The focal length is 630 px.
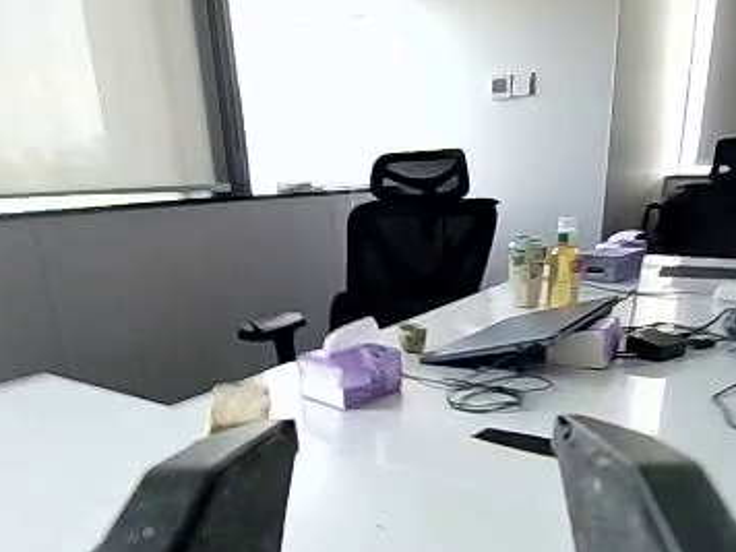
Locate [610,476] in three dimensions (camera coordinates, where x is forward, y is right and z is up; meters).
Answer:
(0.071, 0.029, -0.024)

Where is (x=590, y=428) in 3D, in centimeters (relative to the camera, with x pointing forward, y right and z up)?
(8.4, 3.1, -2.1)

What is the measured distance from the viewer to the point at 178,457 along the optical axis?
8.1 cm

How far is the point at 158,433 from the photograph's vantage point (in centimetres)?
68.8

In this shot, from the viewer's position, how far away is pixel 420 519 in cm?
49.9

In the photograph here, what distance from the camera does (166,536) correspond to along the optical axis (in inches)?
2.51

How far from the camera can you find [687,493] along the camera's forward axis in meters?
0.063

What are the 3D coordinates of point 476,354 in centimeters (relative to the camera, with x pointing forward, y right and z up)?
(83.4, 14.6, -10.4)

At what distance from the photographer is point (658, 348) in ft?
2.834

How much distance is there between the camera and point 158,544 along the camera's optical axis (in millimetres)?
63

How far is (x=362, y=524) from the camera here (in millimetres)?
497

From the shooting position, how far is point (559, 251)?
1184mm
